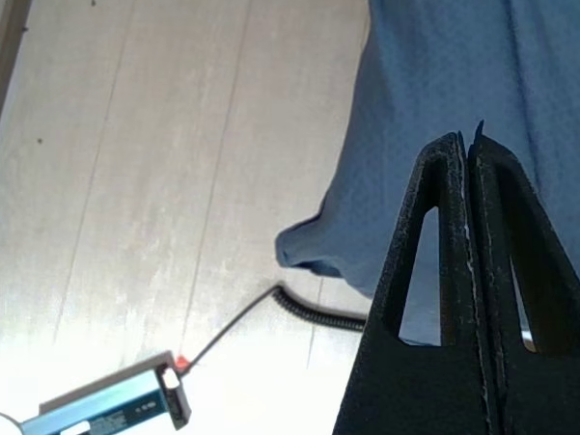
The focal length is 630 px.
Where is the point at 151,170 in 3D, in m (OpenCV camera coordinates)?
(-0.234, -0.086, 1.166)

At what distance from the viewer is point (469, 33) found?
0.442 meters

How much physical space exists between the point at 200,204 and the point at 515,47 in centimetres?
78.1

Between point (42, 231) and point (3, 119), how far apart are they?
0.223m

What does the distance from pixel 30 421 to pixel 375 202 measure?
35.74 inches

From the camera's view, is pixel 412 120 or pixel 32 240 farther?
pixel 32 240

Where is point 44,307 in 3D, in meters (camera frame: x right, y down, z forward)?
(-0.413, 0.152, 1.198)

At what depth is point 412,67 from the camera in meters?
0.473

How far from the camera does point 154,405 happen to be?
3.674 ft

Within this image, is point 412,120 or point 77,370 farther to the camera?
point 77,370

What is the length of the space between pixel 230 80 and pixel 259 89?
56 millimetres

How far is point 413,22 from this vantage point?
478 mm

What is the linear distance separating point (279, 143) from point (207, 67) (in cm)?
19.4

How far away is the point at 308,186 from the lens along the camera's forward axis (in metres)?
1.091

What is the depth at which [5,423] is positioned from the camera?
46.97 inches

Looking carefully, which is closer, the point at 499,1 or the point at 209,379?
the point at 499,1

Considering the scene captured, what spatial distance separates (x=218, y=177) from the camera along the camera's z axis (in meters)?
1.133

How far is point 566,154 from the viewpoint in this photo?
1.352 ft

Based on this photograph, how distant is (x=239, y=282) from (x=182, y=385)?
0.638ft

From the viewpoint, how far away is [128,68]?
1.192m

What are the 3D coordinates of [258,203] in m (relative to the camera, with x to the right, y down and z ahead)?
(-0.048, -0.027, 1.110)
